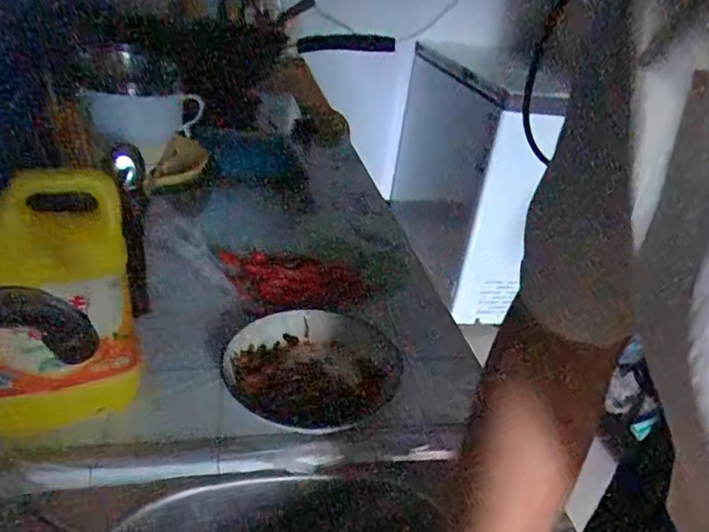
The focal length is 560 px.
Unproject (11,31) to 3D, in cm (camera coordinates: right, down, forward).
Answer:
(-23.9, -16.4, 39.0)

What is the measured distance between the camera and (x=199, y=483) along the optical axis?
462 mm

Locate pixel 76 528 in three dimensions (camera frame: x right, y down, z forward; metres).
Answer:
(-0.210, 0.198, 0.422)

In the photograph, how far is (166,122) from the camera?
76.0cm

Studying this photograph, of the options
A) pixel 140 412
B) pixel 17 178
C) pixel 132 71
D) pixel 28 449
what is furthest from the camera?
pixel 132 71

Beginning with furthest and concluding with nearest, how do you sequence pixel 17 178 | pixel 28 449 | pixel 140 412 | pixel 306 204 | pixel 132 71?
1. pixel 306 204
2. pixel 132 71
3. pixel 140 412
4. pixel 28 449
5. pixel 17 178

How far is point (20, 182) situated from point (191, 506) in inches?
11.16

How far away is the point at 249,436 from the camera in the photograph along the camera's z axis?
1.651 feet

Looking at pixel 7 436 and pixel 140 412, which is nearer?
pixel 7 436

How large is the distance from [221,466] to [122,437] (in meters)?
0.094

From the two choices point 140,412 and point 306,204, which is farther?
point 306,204

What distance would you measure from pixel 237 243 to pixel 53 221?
282 mm

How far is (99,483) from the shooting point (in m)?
0.445

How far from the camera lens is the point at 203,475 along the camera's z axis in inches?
18.39

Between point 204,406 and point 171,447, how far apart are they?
53 millimetres

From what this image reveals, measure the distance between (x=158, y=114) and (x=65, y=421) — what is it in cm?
40.9

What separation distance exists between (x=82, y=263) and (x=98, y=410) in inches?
5.24

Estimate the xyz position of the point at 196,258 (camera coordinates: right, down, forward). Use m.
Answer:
(-0.194, -0.010, 0.685)

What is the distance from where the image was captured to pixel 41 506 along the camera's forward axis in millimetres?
420

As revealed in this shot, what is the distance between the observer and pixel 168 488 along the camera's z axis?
1.491 feet

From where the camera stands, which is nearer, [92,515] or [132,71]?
[92,515]

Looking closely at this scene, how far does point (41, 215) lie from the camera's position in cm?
44.1

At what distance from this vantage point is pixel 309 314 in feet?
2.089
